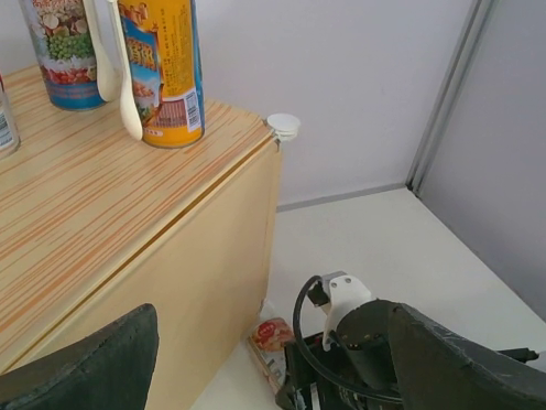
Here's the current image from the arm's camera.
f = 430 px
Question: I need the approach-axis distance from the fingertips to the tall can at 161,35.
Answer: Measured along the approach axis, the fingertips are short of the tall can at 161,35 by 27.2 centimeters.

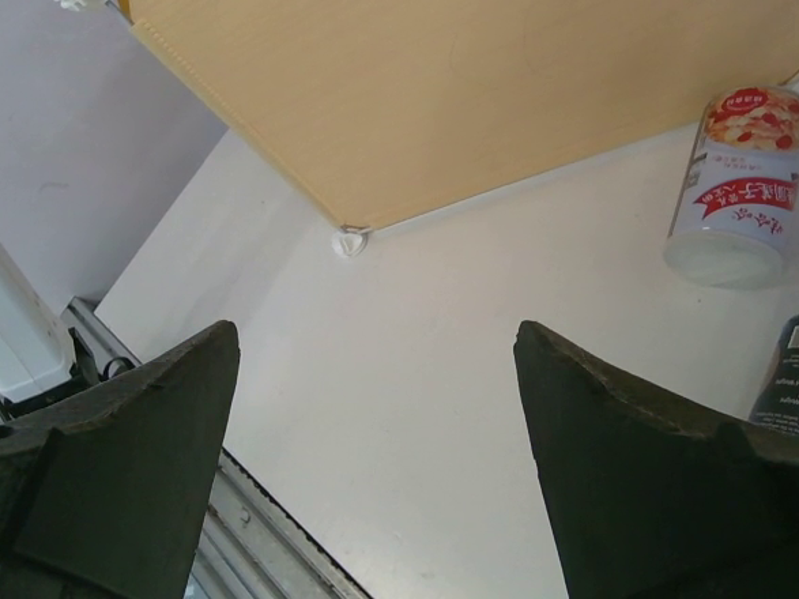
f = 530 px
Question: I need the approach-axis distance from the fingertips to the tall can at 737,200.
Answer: Measured along the approach axis, the fingertips are short of the tall can at 737,200 by 15.0 centimeters.

